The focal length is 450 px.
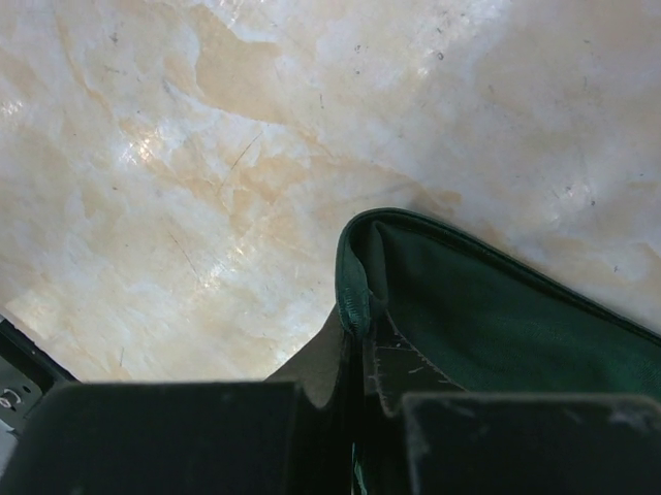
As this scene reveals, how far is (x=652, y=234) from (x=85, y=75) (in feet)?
0.642

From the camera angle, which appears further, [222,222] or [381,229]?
[222,222]

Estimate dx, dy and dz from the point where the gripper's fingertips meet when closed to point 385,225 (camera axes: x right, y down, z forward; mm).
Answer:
(9, -27, 1)

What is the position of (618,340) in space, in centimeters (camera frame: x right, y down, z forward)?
(9.4, 3.1, 13.9)

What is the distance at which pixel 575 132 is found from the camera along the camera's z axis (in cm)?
11.5

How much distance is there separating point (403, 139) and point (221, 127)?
64mm

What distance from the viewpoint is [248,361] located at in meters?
0.219

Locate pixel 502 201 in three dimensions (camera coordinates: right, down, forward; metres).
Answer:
(0.052, -0.014, 0.132)

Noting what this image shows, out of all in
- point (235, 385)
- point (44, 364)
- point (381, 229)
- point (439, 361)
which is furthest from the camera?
point (44, 364)

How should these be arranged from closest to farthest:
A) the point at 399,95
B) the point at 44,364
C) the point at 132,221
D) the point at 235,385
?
the point at 235,385
the point at 399,95
the point at 132,221
the point at 44,364

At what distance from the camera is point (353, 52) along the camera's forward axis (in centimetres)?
12.6

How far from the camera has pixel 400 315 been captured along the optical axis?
0.166m

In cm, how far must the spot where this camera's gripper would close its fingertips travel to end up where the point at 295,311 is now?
4.8

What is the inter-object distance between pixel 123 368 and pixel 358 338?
0.213 meters

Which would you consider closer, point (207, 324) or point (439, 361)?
point (439, 361)

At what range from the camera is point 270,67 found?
139 mm

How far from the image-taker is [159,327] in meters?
0.232

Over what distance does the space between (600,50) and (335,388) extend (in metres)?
0.101

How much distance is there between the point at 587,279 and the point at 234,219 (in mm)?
126

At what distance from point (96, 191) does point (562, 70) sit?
0.183 metres

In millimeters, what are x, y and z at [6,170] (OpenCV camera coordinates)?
(-148, -35, 213)

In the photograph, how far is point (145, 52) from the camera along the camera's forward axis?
0.153 meters

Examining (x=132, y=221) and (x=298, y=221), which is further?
(x=132, y=221)

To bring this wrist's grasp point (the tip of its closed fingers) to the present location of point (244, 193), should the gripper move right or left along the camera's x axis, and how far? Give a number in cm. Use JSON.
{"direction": "left", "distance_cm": 4.2}

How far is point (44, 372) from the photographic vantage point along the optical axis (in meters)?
0.305

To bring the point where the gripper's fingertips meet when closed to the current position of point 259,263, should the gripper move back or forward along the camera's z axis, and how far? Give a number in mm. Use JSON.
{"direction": "forward", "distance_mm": 33}

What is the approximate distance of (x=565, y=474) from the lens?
28 millimetres
